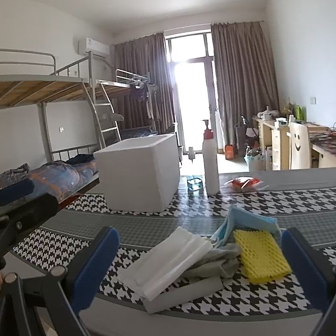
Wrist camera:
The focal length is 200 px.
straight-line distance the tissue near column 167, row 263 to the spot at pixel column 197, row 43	4.4 meters
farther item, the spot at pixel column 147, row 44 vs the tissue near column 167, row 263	the spot at pixel column 147, row 44
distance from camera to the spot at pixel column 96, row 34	3.3 meters
